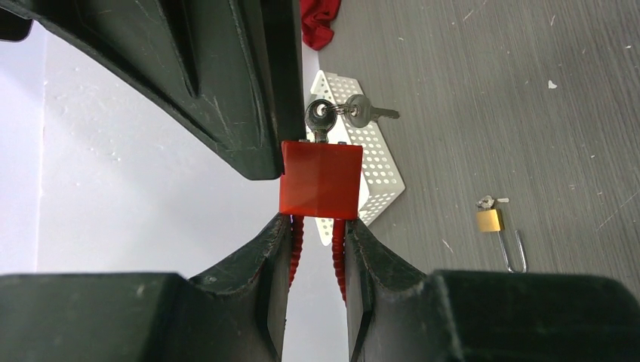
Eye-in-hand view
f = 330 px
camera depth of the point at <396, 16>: 548mm.
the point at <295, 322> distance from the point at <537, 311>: 738mm.
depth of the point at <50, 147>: 596mm.
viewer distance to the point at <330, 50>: 769mm.
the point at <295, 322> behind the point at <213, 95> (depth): 608mm.
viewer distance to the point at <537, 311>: 32mm.
